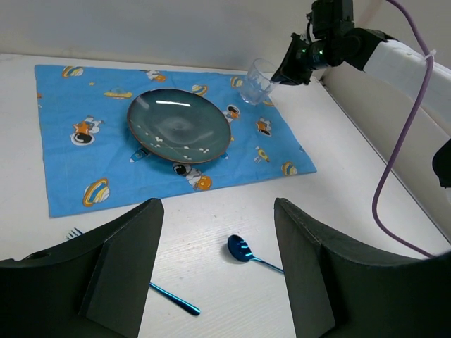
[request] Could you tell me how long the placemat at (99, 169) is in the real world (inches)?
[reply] 21.7 in.
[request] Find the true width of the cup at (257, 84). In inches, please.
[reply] 3.0 in.
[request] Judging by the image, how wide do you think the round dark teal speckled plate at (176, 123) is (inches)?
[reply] 8.4 in.
